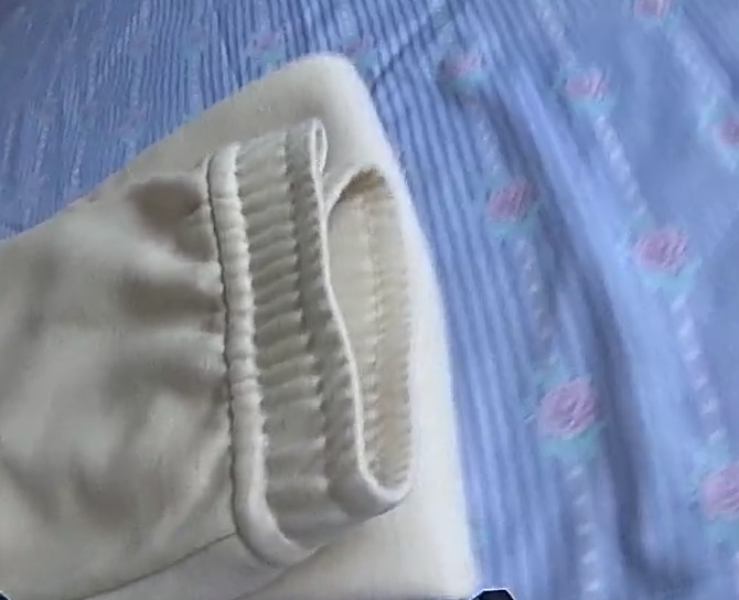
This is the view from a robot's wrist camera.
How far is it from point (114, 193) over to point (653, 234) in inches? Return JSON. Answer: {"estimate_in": 9.5}
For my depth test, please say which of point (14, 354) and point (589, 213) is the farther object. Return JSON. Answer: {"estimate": "point (14, 354)"}
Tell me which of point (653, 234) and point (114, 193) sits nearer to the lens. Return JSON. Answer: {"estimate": "point (653, 234)"}
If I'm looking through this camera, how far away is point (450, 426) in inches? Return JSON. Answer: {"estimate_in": 8.7}
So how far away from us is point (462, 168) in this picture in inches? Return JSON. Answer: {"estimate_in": 11.1}
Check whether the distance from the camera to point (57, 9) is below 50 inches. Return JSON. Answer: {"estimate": true}
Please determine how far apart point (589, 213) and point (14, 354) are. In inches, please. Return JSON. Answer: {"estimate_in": 10.3}
